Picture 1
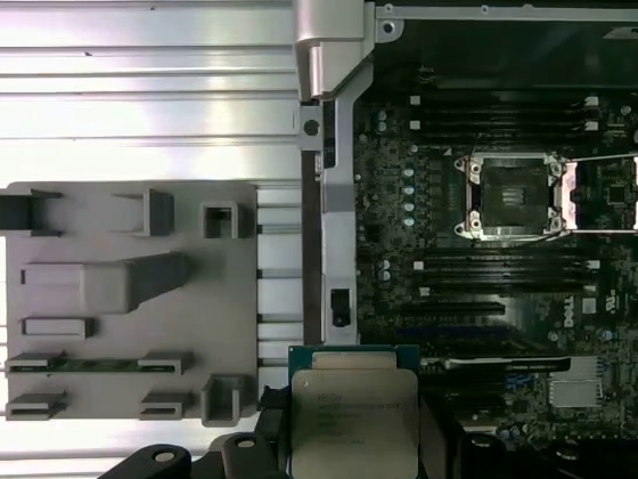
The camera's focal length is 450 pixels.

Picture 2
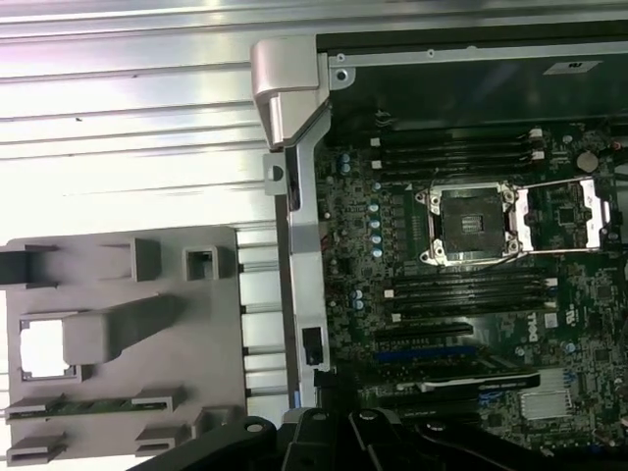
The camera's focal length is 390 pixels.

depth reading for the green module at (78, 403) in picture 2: 35.5 cm
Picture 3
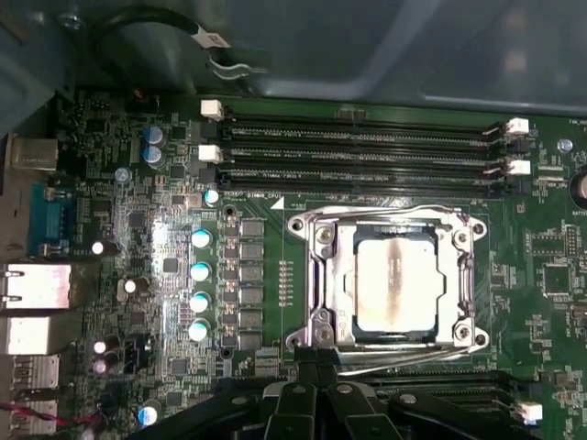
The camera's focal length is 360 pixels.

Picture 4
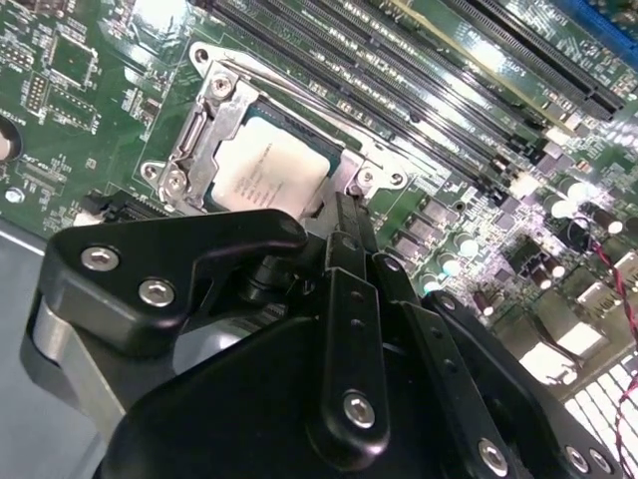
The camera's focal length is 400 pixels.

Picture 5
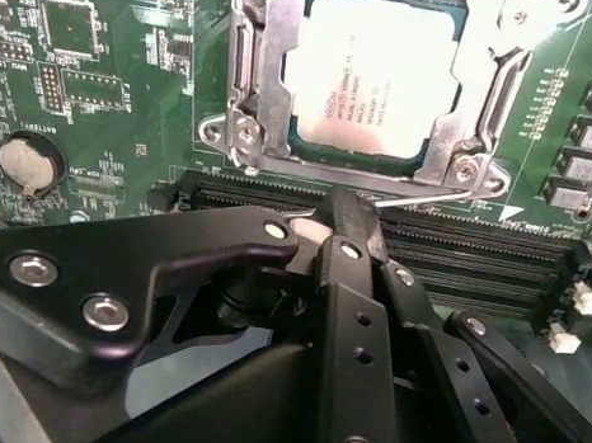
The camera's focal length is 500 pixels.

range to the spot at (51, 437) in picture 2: 35.4 cm
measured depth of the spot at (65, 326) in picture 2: 22.6 cm
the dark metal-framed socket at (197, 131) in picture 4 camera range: 16.4 cm
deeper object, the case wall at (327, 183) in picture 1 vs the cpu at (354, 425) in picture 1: the case wall
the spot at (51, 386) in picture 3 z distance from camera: 14.7 cm
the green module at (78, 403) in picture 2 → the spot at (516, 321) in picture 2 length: 41.3 cm
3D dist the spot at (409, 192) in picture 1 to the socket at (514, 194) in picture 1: 9.2 cm
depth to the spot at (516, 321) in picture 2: 36.0 cm
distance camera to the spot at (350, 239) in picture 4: 12.8 cm
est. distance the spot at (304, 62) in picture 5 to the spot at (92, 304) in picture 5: 10.0 cm
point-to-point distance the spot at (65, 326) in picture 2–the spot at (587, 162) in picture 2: 44.3 cm
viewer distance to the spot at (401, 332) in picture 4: 9.7 cm
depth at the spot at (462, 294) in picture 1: 38.4 cm
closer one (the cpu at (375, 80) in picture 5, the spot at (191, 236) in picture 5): the spot at (191, 236) in picture 5
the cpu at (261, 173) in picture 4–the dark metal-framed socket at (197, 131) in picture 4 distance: 3.2 cm
